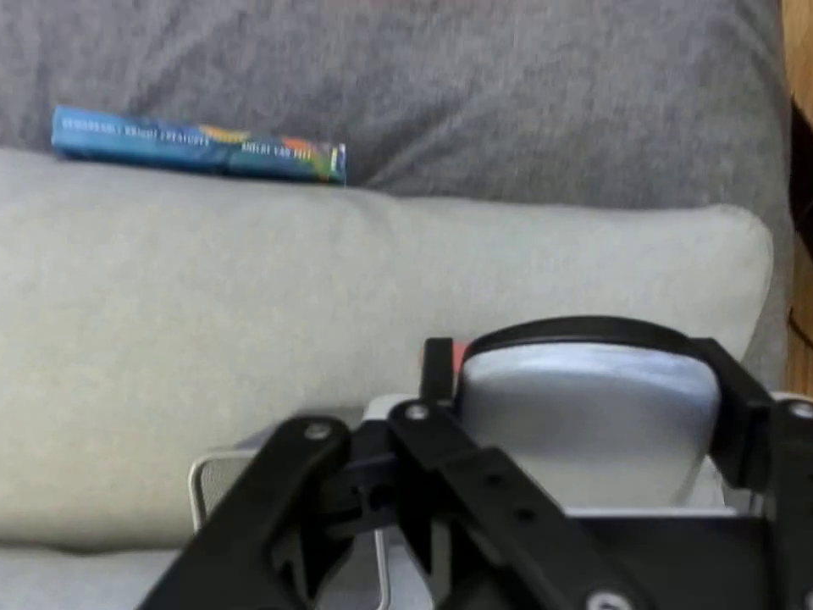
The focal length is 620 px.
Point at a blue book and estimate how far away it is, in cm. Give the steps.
Pixel: (197, 146)
Endpoints: (52, 130), (346, 170)
Size in the image = sqrt((346 - 52)^2 + (170 - 130)^2) = 297 px
True size ≈ 25.8 cm
Distance = focal length * true size / size in the image = 620 * 25.8 / 297 = 53.9 cm
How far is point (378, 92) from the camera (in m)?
0.684
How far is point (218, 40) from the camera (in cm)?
72.0
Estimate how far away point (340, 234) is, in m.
0.457
